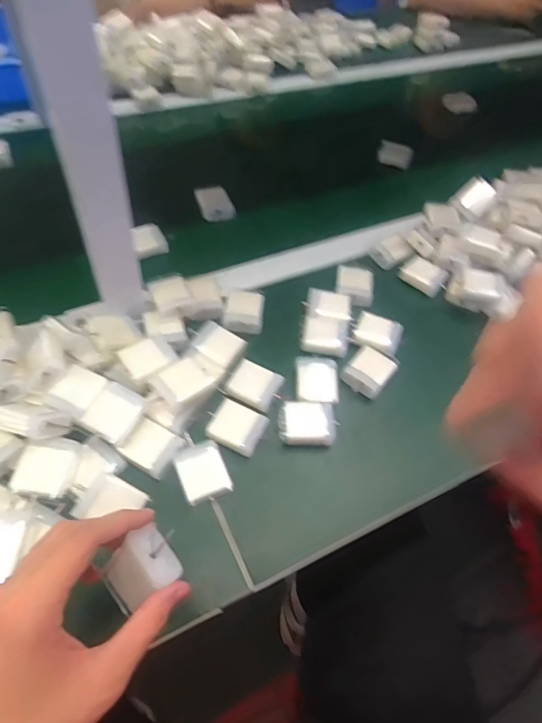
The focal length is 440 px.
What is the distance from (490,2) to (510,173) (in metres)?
0.826

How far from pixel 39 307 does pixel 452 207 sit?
0.935 metres

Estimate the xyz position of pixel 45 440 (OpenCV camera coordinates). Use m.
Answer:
(-0.184, 0.065, 0.354)

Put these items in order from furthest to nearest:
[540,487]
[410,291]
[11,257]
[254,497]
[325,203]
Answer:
[325,203]
[11,257]
[410,291]
[254,497]
[540,487]

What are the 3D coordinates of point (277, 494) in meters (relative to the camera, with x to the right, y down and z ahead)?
(0.006, 0.123, 0.404)

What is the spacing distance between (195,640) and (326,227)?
1470 mm

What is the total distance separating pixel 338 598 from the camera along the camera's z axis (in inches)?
20.26

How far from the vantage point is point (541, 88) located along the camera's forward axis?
1.095 meters

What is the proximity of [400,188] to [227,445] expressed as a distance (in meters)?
1.474

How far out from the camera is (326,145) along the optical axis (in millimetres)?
1531

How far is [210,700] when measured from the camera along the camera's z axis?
0.899 meters

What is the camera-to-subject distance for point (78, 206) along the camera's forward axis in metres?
0.364

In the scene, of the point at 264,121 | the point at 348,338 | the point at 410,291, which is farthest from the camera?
the point at 264,121

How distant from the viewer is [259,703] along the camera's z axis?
2.985 ft

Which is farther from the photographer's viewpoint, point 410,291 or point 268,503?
point 410,291

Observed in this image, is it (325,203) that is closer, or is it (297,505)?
(297,505)

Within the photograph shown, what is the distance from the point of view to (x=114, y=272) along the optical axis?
42.6 cm

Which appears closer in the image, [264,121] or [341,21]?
[341,21]

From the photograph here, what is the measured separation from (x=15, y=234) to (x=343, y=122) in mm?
1073

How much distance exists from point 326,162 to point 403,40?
55.8cm

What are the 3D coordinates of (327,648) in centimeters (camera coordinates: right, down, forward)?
(6.4, 32.4, 49.0)

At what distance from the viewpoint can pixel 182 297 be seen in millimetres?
476

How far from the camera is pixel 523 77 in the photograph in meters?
1.100
